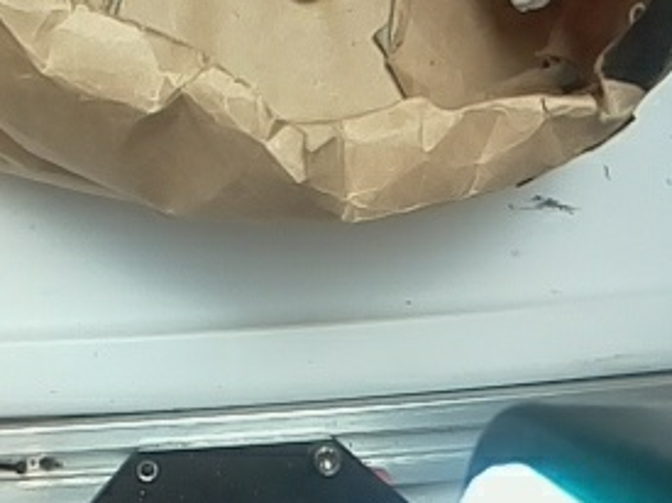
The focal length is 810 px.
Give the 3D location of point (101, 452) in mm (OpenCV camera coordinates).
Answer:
(-80, 71, 276)

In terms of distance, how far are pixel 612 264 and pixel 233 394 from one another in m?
0.14

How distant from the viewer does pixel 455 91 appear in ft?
0.97

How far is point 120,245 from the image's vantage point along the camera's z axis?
0.27m

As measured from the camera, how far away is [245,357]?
0.28 m

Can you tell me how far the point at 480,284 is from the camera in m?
0.30

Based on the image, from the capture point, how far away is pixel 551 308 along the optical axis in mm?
308

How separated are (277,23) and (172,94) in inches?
4.87

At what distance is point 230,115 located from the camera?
0.578ft

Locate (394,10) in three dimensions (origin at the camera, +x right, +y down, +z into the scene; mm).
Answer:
(22, -85, 293)

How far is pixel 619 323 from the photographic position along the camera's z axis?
1.029ft

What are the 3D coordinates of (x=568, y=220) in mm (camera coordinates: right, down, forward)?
(82, -11, 310)

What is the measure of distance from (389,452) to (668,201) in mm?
136

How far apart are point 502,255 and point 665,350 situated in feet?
0.23

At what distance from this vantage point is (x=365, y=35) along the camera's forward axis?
292mm

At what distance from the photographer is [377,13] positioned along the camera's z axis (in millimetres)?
294

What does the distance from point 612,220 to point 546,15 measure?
78 millimetres
